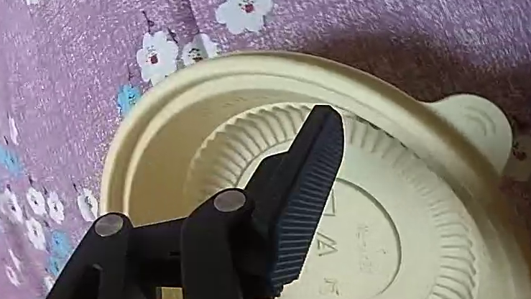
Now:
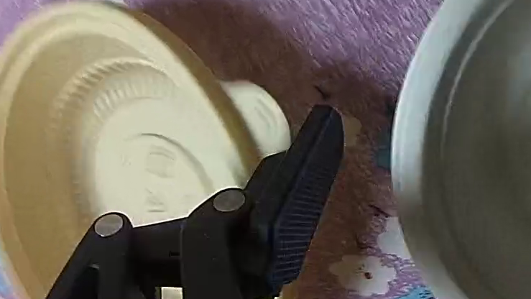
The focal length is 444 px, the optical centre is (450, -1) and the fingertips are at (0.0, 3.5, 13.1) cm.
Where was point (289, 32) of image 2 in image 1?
[489, 58]
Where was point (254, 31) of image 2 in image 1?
[446, 54]
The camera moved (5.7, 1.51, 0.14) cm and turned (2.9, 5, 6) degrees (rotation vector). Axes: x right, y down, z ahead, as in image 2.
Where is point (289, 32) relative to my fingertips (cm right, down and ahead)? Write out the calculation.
Same point in image 1: (489, 58)
Lens distortion: small
Without the rotation = (489, 58) rotated by (-2.9, -5, -6) degrees = (458, 78)
Parallax in x = 458 − 289 = 169 px
Pixels from centre = 458 − 450 = 8 px
Depth = (focal length × move right − pixels from centre × move ahead) ÷ parallax = (444 × 5.7 − 8 × 0.14) ÷ 169 = (2530.8 − 1.12) ÷ 169 = 2529.68 ÷ 169 = 15.0 cm
Right of the camera ≈ -5.7 cm
Down from the camera ≈ 1.2 cm
Offset = (right, down, depth) − fingertips = (-5.7, 1.2, 15.0) − (0.0, 3.5, 13.1) = (-5.7, -2.3, 1.9) cm
If I closed now, would that point be between the fingertips? no
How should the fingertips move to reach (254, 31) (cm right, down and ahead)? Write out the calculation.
Same point in image 1: (446, 54)
Lens distortion: too large to triangulate
Depth ≈ 14.4 cm
Right of the camera ≈ -6.8 cm
Down from the camera ≈ 1.2 cm
Offset = (right, down, depth) − fingertips = (-6.8, 1.2, 14.4) − (0.0, 3.5, 13.1) = (-6.8, -2.3, 1.3) cm
If I closed now, would that point be between the fingertips? no
